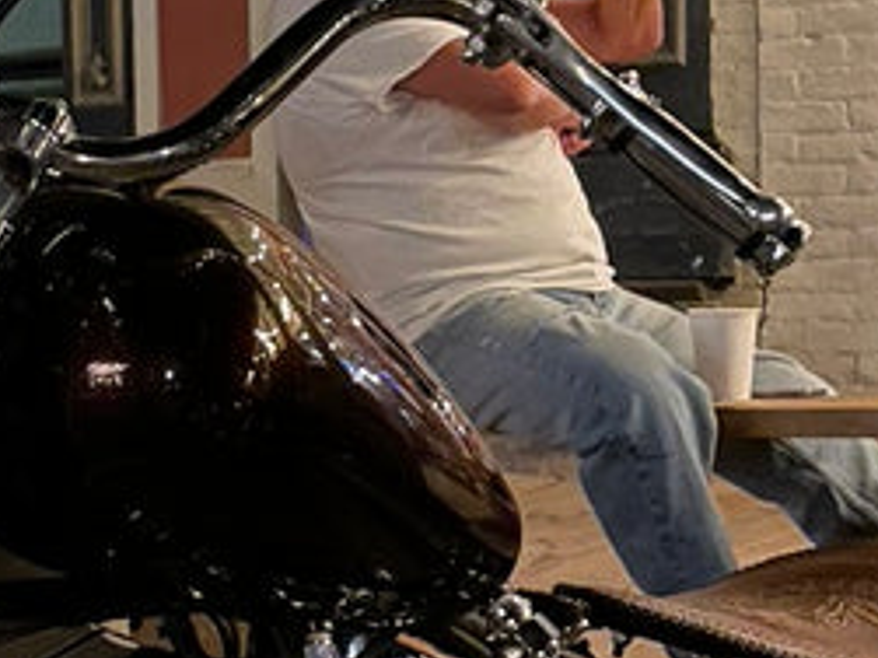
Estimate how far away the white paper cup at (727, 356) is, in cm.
322.1
